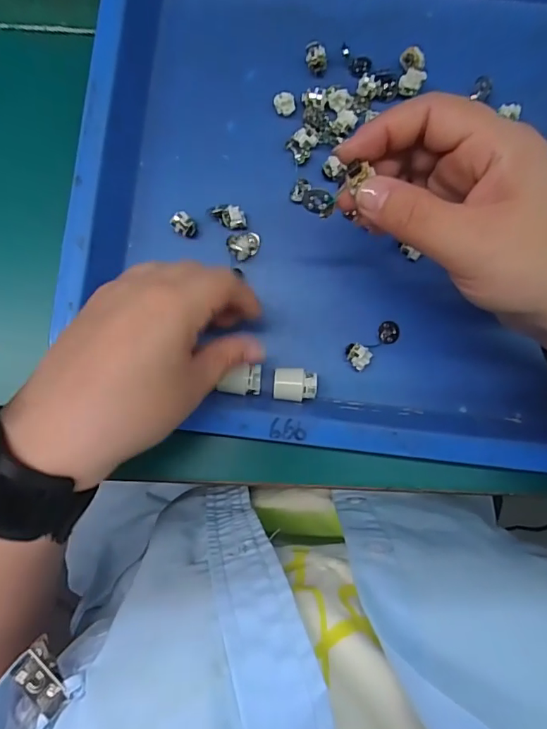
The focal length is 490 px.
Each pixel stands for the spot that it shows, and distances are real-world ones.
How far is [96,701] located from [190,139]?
0.319 m

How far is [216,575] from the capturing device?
211 millimetres

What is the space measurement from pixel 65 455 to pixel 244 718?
114 mm

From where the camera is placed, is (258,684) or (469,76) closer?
(258,684)

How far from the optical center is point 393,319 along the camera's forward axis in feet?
1.048

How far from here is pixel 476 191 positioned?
0.646 feet

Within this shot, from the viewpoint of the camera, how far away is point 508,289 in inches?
7.51

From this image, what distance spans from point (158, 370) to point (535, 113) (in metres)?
0.323

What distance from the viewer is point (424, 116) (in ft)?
0.649

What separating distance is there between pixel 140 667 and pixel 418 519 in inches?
6.41

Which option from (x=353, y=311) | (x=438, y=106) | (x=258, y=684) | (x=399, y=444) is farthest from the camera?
(x=353, y=311)

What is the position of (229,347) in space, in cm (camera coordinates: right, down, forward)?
(-2.3, -0.9, 25.5)

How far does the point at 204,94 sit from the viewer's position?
13.27 inches

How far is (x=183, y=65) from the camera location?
0.338 metres

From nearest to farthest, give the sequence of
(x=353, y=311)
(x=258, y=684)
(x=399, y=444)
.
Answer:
(x=258, y=684) < (x=399, y=444) < (x=353, y=311)

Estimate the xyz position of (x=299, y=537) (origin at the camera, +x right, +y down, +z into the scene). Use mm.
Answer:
(16, 105, 296)

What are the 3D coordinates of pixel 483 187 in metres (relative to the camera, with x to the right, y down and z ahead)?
(0.084, -0.071, 0.195)

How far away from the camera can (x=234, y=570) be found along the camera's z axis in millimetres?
212

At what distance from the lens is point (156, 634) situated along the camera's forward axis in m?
0.185

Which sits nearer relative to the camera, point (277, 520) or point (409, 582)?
point (409, 582)

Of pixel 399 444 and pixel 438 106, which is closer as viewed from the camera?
pixel 438 106

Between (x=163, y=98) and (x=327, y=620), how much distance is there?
33.4 centimetres

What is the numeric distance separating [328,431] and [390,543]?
0.074 m
